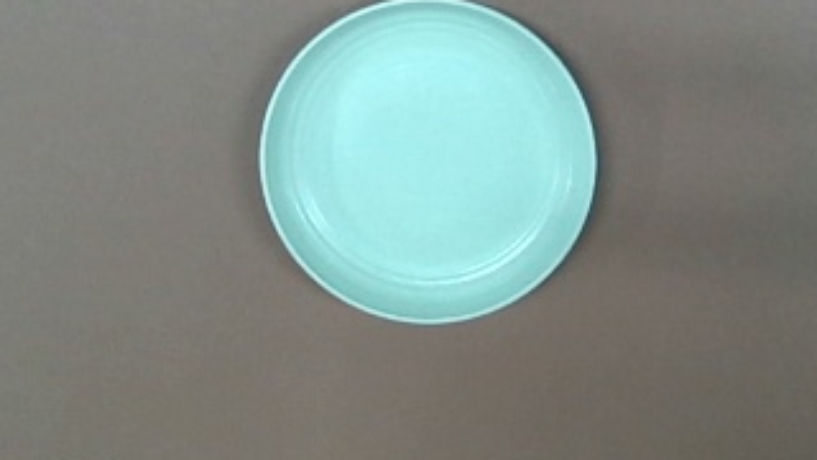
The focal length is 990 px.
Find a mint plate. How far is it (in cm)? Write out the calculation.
Position in the image: (425, 159)
Endpoints: (259, 161), (598, 161)
Size in the image = 598 − 259 = 339 px
Real size ≈ 20.1 cm
Depth = focal length × real size ÷ size in the image = 990 × 20.1 ÷ 339 = 58.7 cm
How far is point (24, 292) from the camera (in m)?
0.629
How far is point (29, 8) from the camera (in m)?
0.589
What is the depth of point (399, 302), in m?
0.614
